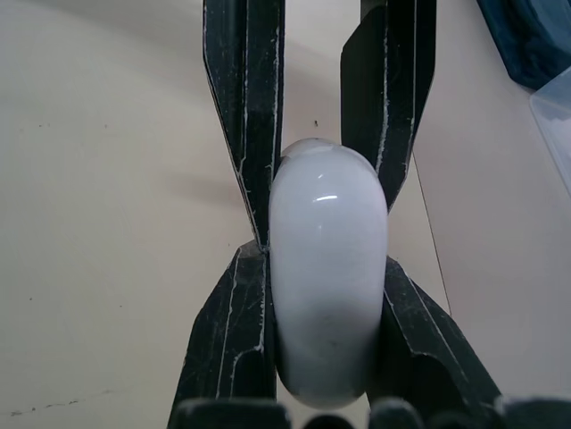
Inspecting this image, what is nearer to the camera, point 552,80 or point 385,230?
point 385,230

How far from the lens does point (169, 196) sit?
179mm

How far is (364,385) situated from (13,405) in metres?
0.127

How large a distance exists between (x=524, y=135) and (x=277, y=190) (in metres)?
0.476

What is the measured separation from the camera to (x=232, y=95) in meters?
0.077

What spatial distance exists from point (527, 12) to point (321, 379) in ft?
1.782

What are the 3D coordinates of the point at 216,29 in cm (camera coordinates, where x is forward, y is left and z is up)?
(7.6, 1.6, 4.1)

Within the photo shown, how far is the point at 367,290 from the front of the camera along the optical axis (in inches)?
2.43

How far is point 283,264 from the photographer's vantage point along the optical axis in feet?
0.207

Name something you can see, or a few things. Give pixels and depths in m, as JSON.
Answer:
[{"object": "case", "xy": [327, 295], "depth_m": 0.060}]

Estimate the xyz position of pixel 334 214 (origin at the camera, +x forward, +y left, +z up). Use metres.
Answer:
(0.060, -0.008, 0.000)

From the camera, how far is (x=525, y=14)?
42.7 cm

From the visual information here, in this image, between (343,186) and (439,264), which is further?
(439,264)

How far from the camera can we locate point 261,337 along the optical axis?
0.187 feet

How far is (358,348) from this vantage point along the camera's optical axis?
2.47 inches

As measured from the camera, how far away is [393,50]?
0.081 m

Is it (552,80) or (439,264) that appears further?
(552,80)

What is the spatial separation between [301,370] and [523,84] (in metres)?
0.538
